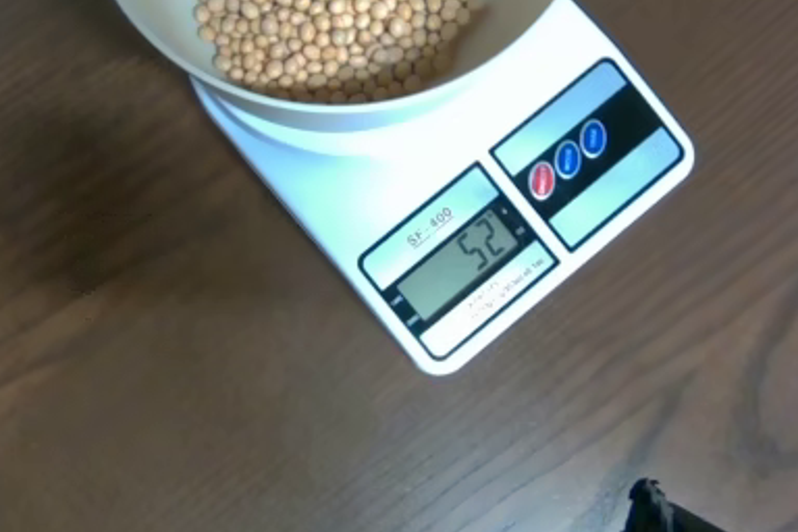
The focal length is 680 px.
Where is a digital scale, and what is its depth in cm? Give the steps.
Pixel: (458, 204)
Edge pixels: (312, 236), (582, 11)
Size in the image = sqrt((582 - 312)^2 + (236 - 11)^2) = 351 px
Actual size: about 15.5 cm
Depth = focal length * actual size / size in the image = 680 * 15.5 / 351 = 30.0 cm
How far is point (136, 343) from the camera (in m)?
0.30
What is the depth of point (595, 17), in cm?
31.9
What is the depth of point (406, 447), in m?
0.29
